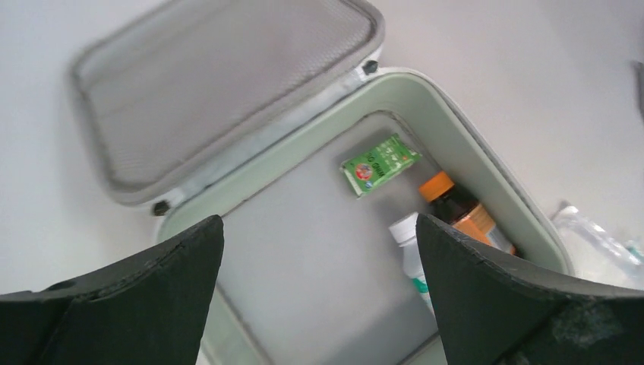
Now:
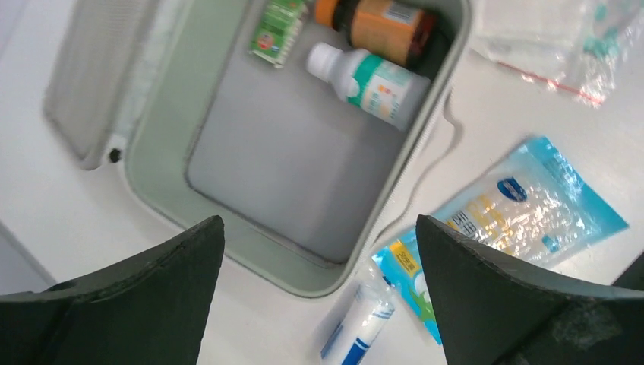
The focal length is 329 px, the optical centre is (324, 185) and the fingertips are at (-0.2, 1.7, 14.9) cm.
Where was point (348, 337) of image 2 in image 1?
out of view
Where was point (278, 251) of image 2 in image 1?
out of view
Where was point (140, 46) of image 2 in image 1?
[266, 124]
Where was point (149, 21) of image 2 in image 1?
[288, 107]
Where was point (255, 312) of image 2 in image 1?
out of view
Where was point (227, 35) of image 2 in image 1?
[327, 138]
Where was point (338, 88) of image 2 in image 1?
[409, 263]
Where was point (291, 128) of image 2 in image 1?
[337, 260]
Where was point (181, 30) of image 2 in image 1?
[307, 127]
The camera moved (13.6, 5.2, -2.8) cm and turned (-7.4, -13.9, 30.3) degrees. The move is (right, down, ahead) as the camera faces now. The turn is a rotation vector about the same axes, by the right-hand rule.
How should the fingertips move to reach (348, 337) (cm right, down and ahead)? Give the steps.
Match in image 1: out of view, so can't triangulate
Estimated depth ~ 28.6 cm
Right of the camera = (x - centre x) * depth / focal length = (348 - 324) * 28.6 / 329 = 2.1 cm
Down from the camera = (y - centre y) * depth / focal length = (337 - 185) * 28.6 / 329 = 13.2 cm
From the fingertips = (right, down, depth) - fingertips = (2.1, 13.2, 28.6) - (-0.2, 1.7, 14.9) = (2.3, 11.5, 13.7) cm
Between the fingers? no
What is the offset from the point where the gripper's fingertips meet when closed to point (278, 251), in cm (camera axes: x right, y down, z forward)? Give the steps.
Match in image 1: out of view, so can't triangulate
Estimated depth ~ 30.5 cm
Right of the camera = (x - centre x) * depth / focal length = (278 - 324) * 30.5 / 329 = -4.3 cm
Down from the camera = (y - centre y) * depth / focal length = (251 - 185) * 30.5 / 329 = 6.1 cm
From the fingertips = (right, down, depth) - fingertips = (-4.3, 6.1, 30.5) - (-0.2, 1.7, 14.9) = (-4.1, 4.4, 15.6) cm
Between the fingers? no
